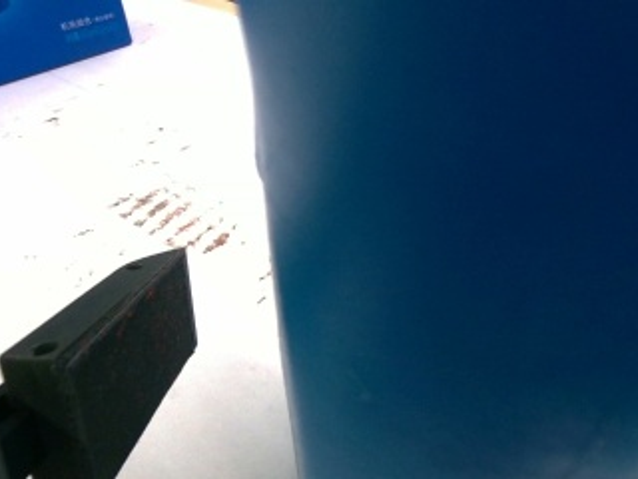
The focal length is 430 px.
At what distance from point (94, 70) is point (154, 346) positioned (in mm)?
364

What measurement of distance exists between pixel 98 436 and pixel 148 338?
20mm

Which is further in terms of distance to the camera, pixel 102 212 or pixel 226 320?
pixel 102 212

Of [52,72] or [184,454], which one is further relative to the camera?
[52,72]

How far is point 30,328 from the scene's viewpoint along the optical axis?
0.19 meters

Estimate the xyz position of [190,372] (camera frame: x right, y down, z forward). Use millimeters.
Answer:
(-48, 50, 168)

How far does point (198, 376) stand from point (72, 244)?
0.341 feet

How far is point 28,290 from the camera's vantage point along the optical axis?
20.0 cm

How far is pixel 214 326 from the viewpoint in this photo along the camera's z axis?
18.4 centimetres

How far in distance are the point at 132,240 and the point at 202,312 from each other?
2.43 inches

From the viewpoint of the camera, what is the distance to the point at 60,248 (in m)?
0.22

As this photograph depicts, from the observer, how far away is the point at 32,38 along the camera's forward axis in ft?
1.16

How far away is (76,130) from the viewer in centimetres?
30.2

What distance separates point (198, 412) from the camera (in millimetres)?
157

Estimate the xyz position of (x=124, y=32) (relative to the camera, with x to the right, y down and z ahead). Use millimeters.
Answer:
(-176, -188, 409)

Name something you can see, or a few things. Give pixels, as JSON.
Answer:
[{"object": "blue bottle", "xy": [533, 240]}]

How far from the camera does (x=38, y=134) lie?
29.9cm

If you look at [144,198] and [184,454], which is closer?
[184,454]
